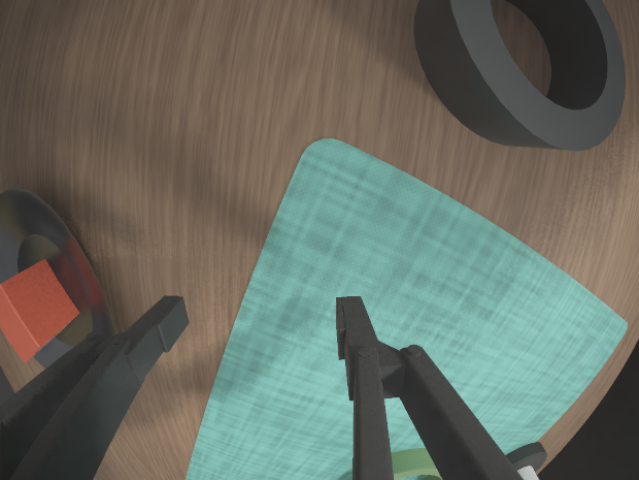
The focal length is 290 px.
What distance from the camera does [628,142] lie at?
5.01 inches

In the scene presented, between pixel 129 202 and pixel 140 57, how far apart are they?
0.087m

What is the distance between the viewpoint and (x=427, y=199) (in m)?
0.146

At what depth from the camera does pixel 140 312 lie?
0.563 feet

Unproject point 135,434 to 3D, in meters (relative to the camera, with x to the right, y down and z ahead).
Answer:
(-0.197, 0.206, 0.222)

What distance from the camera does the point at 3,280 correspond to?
15.6 cm

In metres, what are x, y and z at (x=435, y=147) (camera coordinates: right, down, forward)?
(0.060, -0.048, 0.139)

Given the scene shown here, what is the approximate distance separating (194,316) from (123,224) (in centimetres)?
7.3

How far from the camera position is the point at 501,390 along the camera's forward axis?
0.627 feet

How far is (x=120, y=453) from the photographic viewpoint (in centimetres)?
24.3

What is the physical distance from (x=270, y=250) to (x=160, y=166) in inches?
3.08

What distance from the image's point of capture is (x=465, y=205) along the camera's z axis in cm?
14.7

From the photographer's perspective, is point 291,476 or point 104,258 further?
point 291,476

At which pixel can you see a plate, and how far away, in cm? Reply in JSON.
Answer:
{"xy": [51, 241], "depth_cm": 15.3}

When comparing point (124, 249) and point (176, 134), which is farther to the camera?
point (124, 249)

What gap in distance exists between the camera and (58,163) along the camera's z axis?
0.461ft

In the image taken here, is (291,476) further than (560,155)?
Yes

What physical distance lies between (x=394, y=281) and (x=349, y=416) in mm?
118

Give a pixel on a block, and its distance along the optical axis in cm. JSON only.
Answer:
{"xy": [32, 309], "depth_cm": 12.9}
